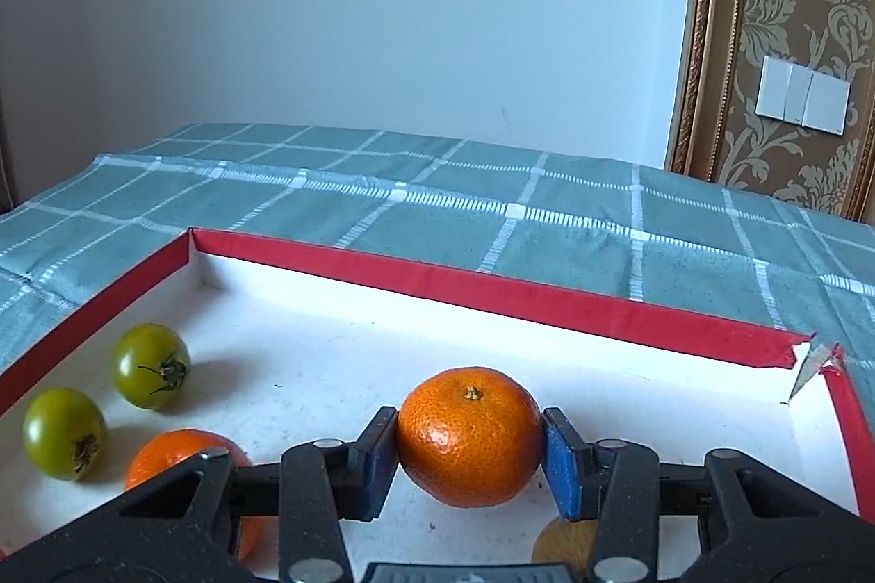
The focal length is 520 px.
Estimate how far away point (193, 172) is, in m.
0.428
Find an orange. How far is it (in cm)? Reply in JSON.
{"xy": [468, 426], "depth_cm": 12.2}
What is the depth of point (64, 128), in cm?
72.5
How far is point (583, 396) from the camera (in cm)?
20.7
